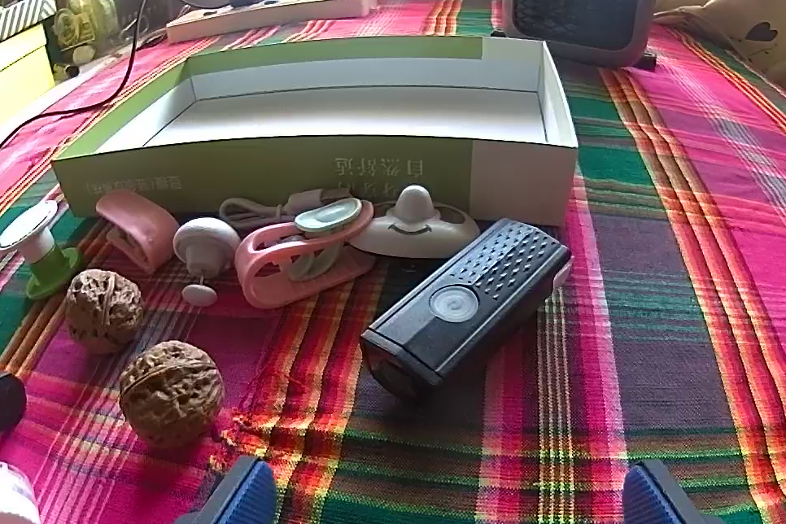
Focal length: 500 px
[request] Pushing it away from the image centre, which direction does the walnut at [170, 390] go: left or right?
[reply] Left
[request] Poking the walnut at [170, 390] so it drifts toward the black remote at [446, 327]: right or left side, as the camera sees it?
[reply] Left
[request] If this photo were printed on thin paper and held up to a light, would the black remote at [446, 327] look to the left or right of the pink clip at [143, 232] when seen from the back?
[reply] Left
